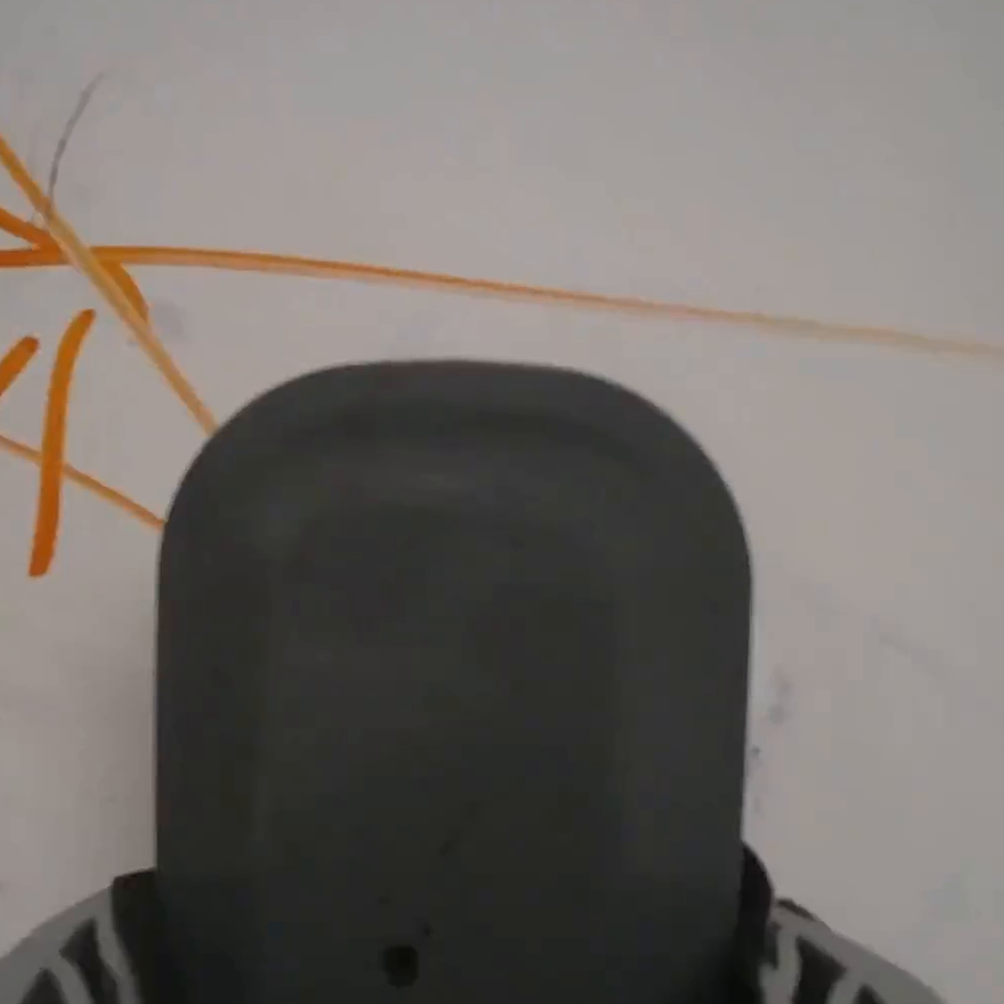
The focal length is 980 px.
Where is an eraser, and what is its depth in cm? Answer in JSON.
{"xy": [450, 767], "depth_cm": 9.3}
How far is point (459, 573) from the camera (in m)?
0.09
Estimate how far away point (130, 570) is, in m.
0.12
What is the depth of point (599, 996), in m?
0.10
